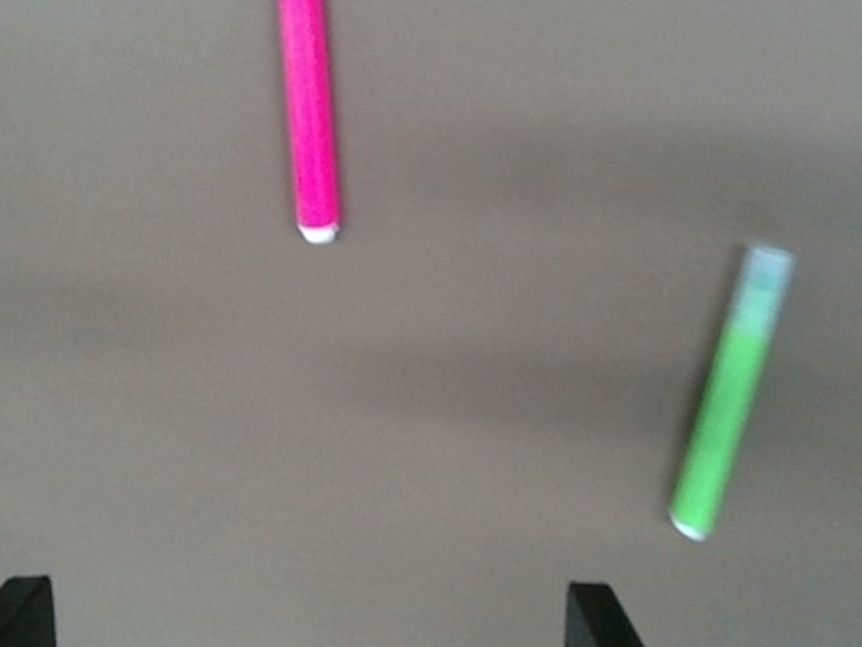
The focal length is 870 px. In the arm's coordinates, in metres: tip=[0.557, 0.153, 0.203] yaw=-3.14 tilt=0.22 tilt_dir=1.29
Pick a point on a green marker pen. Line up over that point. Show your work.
Green marker pen: pixel (728, 394)
Where the gripper would land: (376, 273)
Gap right in the picture ≈ 0.145 m
Gap up in the picture ≈ -0.049 m
Picture right, in the arm's axes = (cos(yaw), sin(yaw)) = (cos(-3.14), sin(-3.14)) = (-1.000, -0.002)
Picture up, in the arm's axes = (-sin(yaw), cos(yaw)) = (0.002, -1.000)
Move = gap right × picture right + gap up × picture up = 0.145 × (-1.000, -0.002) + (-0.049) × (0.002, -1.000) = (-0.145, 0.049) m
Goal = tip + move = (0.557, 0.153) + (-0.145, 0.049) = (0.412, 0.202) m
Length of the move = √((-0.145)² + 0.049²) = 0.153 m
Lined up before moving (within 0.02 m)? 0.153 ≥ 0.02, so no
